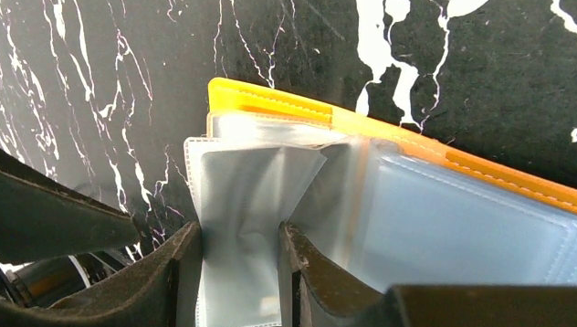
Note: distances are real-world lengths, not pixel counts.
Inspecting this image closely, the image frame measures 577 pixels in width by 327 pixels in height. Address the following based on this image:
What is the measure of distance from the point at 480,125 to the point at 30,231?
0.19 metres

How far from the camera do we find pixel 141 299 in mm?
72

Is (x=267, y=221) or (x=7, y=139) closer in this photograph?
(x=267, y=221)

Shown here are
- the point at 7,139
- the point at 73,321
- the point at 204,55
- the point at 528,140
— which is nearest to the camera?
the point at 73,321

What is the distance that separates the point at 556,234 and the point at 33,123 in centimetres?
39.3

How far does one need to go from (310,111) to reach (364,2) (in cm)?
4.1

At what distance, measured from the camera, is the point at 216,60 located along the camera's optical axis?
0.17 m

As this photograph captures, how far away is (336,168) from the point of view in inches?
5.56

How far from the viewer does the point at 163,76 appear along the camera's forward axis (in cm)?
20.1

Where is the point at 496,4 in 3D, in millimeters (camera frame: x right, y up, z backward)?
(52, 40, -105)

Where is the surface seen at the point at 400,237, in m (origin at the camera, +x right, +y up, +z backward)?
(0.038, -0.025, -0.135)

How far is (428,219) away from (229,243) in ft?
0.22

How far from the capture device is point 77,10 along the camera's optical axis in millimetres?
231

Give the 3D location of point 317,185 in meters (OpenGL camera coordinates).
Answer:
(0.010, -0.008, -0.143)

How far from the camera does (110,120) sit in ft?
0.83

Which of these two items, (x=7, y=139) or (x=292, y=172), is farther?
(x=7, y=139)

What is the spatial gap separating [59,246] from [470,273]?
0.585 ft

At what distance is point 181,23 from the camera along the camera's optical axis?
0.18m

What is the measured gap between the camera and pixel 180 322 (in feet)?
0.34

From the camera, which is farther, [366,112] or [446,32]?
[366,112]

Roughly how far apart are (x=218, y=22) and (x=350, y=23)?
6.1 centimetres

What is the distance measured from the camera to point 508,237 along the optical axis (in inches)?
4.46

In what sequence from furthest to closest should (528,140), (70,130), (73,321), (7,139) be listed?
1. (7,139)
2. (70,130)
3. (528,140)
4. (73,321)
